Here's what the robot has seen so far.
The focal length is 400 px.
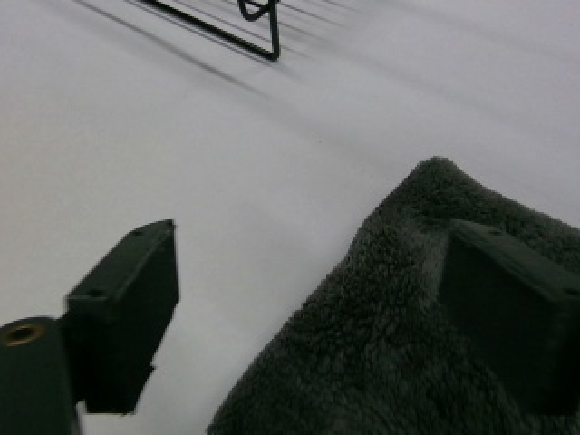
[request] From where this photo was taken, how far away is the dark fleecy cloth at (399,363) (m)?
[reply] 0.125m.
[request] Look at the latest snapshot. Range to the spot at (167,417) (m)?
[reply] 0.133m.
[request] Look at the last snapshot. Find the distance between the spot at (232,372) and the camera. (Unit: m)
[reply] 0.141m.
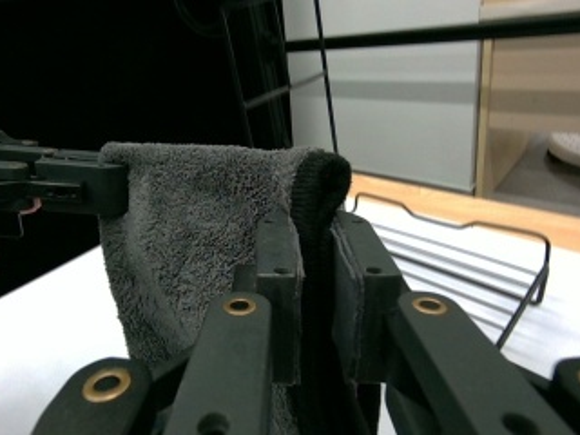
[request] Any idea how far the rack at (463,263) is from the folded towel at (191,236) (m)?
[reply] 0.319m.
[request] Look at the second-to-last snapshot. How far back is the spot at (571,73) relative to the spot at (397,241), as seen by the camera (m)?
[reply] 0.072m.
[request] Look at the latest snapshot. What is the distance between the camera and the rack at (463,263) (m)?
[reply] 0.395m.
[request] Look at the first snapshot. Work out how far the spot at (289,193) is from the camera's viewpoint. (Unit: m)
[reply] 0.180m.
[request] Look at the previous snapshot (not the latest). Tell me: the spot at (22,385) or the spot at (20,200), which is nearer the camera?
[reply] The spot at (22,385).
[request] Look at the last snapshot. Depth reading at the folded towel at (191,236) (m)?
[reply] 0.159m.
